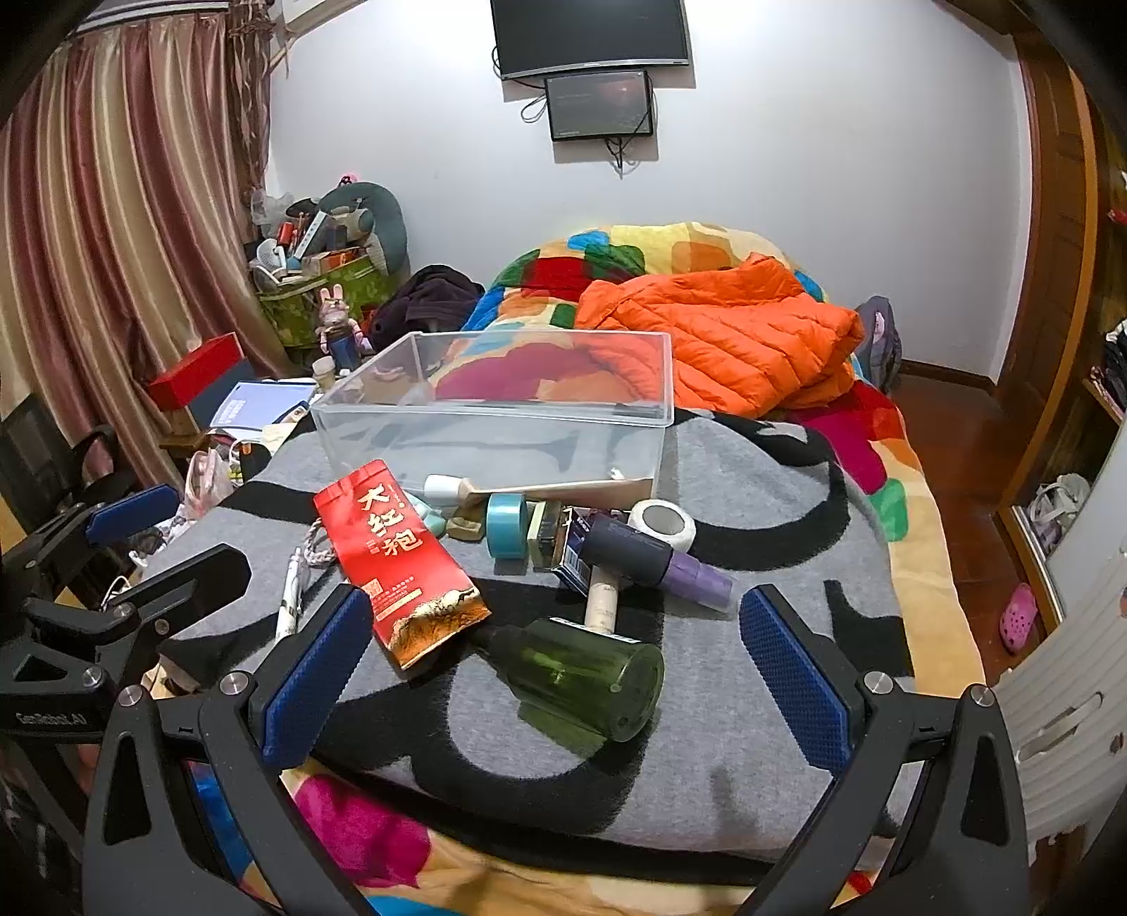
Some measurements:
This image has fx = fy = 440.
<question>The teal tape roll at pixel (506, 516) width?</question>
<answer>approximately 24 mm</answer>
<question>How long is it, the teal tape roll at pixel (506, 516)?</question>
<answer>approximately 37 mm</answer>
<question>What is the distance between the camera and the teal tape roll at pixel (506, 516)?</question>
<answer>approximately 240 mm</answer>
<question>What distance separates the dark green bottle at pixel (600, 682) from the camera?</question>
<answer>approximately 141 mm</answer>
